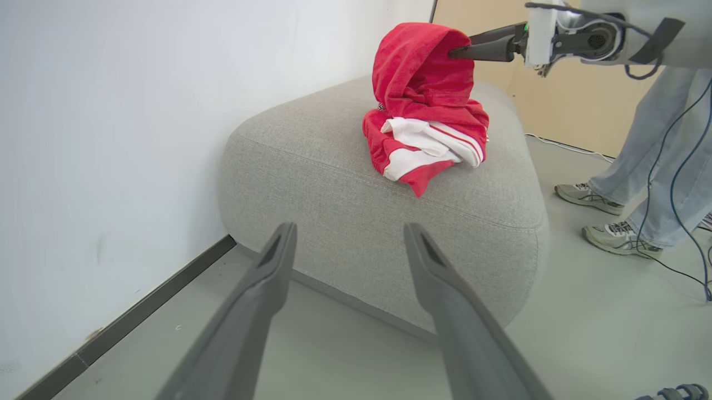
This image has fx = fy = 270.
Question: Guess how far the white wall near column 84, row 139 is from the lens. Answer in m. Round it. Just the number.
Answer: 0.31

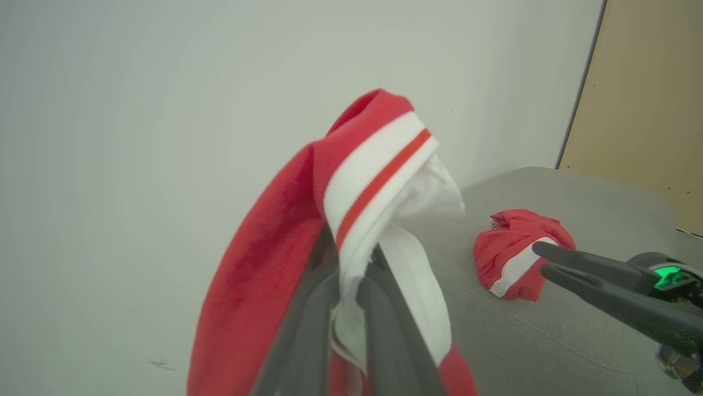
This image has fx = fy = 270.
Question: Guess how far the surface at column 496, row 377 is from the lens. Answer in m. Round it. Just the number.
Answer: 0.42

